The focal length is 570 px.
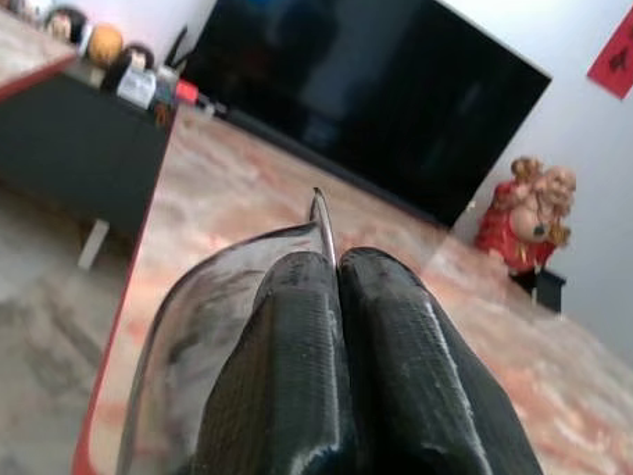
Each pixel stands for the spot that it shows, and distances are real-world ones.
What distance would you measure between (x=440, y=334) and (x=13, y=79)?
2.279 ft

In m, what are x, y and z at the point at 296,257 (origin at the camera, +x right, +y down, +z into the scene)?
(-0.003, 0.003, 0.088)

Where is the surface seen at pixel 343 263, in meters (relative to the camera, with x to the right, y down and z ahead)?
(0.004, 0.004, 0.094)

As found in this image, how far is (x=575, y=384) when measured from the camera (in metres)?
0.725

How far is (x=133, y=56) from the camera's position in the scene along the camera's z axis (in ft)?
5.347

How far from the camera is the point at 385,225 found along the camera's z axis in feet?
3.120

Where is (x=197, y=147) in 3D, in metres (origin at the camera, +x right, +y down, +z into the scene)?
(-0.165, -0.125, 0.777)

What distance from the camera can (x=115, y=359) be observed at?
0.998 feet

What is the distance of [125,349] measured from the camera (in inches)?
12.27

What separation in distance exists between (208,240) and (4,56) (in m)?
0.417

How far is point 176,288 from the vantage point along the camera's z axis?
0.486ft

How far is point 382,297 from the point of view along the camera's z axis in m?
0.075

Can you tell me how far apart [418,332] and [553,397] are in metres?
0.634

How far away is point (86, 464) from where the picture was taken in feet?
0.811

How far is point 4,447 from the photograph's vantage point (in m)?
1.028

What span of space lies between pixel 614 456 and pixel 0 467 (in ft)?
3.217

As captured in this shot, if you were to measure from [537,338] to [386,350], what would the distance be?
32.84 inches

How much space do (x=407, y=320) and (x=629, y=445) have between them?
2.223 feet
